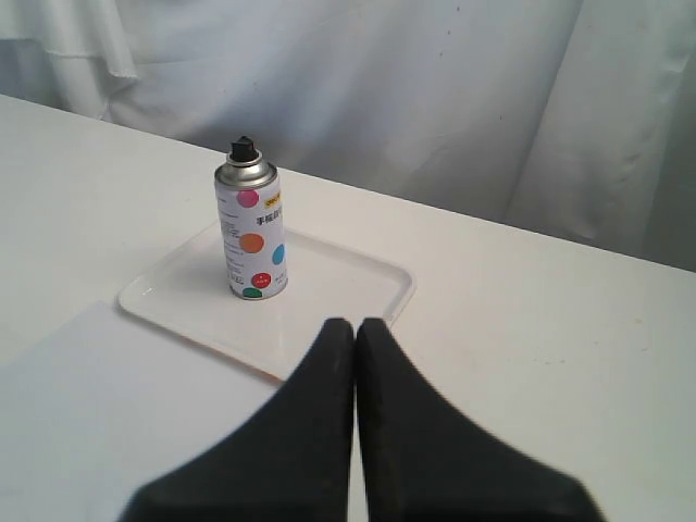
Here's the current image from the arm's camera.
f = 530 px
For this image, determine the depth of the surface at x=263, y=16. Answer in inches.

33.7 inches.

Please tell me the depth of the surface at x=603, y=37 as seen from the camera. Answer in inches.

27.2 inches.

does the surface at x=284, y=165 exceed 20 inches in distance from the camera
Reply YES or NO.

YES.

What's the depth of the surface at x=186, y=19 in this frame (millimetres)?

898 millimetres.

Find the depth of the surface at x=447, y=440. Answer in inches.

2.7 inches.

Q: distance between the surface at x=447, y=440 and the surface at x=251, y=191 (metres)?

0.409 metres.

